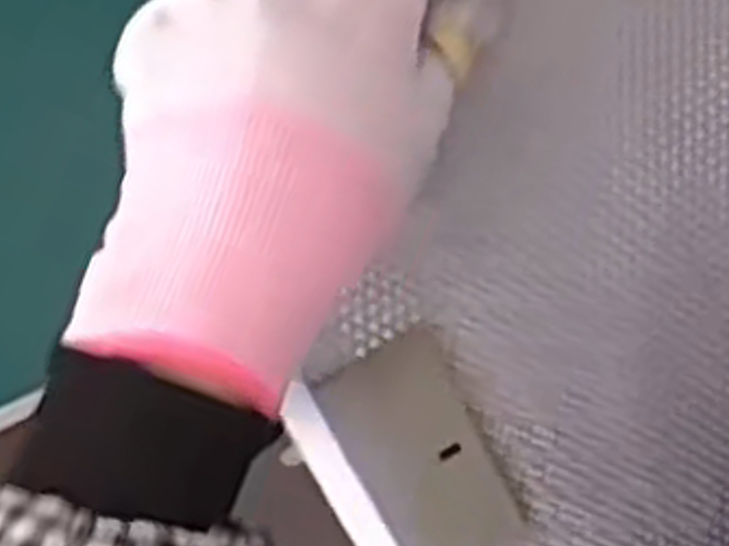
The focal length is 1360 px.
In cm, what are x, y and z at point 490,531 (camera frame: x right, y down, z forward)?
(4.2, 8.7, 45.2)

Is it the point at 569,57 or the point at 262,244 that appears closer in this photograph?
the point at 262,244

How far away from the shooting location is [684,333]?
0.470m

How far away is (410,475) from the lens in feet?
1.445

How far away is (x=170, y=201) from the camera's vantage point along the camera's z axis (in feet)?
1.148

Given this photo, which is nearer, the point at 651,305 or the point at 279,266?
the point at 279,266

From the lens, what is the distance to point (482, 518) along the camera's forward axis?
1.477 ft

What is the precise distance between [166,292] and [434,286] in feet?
0.377

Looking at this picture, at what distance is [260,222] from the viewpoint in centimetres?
34.8

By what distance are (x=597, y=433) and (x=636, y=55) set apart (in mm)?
129

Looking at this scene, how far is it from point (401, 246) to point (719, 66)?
12.8 centimetres

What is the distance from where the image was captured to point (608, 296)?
0.457 meters

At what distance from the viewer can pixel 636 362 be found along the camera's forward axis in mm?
464

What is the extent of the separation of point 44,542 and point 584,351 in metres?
0.208

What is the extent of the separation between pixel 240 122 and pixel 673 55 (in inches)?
6.68

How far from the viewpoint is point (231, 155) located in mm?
349

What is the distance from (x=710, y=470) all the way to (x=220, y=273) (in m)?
0.218

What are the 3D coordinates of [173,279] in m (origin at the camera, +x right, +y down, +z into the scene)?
(-0.047, 0.002, 0.342)

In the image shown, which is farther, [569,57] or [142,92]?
[569,57]

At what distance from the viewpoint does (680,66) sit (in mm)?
451

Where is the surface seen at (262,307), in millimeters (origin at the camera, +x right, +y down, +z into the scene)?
(-25, 9, 344)
